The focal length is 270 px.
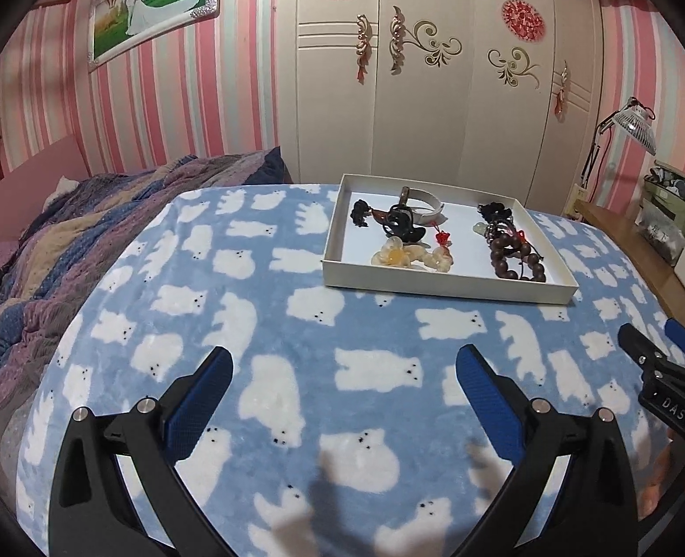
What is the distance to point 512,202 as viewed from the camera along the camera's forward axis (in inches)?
16.70

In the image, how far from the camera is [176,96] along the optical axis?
1.29 metres

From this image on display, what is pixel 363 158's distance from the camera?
1073 mm

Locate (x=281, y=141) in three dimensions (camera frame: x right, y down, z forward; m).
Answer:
(-0.258, -0.580, 1.037)

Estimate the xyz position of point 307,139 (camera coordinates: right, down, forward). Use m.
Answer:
(-0.146, -0.578, 1.026)

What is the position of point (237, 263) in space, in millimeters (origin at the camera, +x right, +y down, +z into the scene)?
(-126, -18, 310)

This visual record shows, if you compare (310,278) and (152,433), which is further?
(310,278)

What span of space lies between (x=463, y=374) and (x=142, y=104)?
2314 millimetres

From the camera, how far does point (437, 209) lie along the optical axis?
1.302 feet

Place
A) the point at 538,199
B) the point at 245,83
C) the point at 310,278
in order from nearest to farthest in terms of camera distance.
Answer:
the point at 310,278
the point at 538,199
the point at 245,83

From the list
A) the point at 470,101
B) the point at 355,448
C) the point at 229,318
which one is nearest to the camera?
the point at 355,448

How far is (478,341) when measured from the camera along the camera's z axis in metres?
0.24

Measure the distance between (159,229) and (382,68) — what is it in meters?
0.95

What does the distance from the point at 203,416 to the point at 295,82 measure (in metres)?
1.14

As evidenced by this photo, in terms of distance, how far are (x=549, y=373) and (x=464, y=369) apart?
199mm

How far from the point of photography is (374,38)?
2.360 feet

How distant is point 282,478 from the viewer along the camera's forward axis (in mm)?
149

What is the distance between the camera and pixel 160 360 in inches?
8.17

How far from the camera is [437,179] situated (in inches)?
43.83

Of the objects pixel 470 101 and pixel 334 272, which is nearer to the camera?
pixel 334 272

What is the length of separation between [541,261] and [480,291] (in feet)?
0.57

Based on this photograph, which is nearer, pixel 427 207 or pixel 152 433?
pixel 152 433

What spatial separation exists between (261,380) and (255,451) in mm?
61
